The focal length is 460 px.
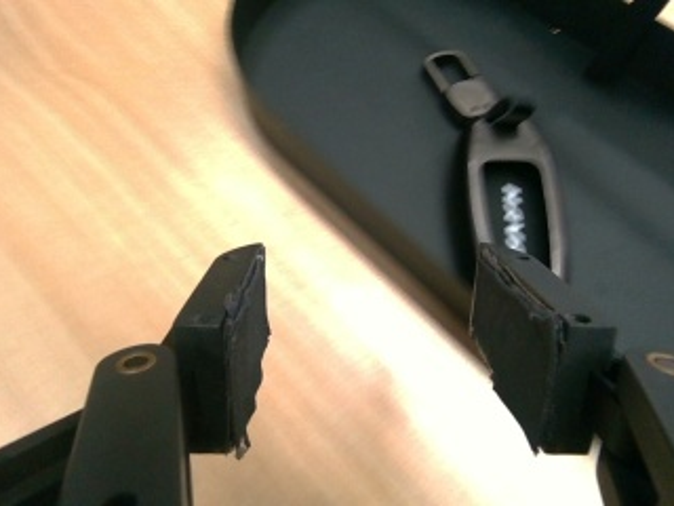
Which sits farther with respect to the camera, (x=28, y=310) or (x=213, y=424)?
(x=28, y=310)

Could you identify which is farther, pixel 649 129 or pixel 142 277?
pixel 649 129

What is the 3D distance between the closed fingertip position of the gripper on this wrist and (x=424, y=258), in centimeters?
6.2

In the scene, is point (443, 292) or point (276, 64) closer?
point (443, 292)

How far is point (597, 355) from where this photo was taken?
69 millimetres

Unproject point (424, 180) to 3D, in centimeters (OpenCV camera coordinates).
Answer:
(3.8, -3.2, 20.2)

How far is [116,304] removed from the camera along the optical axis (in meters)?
0.179

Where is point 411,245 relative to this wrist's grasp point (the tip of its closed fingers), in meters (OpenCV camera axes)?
(0.020, -0.009, 0.058)

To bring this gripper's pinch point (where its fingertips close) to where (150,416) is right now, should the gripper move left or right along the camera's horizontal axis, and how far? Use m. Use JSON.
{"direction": "left", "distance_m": 0.031}

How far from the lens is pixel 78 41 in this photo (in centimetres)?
23.0

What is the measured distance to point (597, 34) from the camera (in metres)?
0.221

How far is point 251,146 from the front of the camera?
0.681 ft

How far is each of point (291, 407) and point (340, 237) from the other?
0.230 ft

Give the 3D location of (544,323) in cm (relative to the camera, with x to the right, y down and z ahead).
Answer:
(3.3, 1.1, 7.3)

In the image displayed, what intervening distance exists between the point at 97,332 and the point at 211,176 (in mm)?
79

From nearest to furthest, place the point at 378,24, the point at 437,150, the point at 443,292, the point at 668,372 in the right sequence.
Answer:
the point at 668,372 < the point at 443,292 < the point at 437,150 < the point at 378,24

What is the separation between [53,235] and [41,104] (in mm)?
72

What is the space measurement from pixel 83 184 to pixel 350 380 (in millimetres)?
143

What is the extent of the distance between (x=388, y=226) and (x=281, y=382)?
7.1 centimetres

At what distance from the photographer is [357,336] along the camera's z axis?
0.176 m

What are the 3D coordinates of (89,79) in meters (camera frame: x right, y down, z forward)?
(-0.121, -0.085, 0.221)

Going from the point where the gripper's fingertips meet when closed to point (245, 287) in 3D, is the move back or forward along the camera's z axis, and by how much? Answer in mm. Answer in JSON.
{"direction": "back", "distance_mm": 29}

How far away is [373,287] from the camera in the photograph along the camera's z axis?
18.3 cm

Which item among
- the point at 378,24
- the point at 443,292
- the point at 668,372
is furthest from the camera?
the point at 378,24

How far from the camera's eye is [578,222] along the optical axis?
0.194 metres

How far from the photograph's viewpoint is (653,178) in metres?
0.203

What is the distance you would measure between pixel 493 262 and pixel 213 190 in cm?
13.9
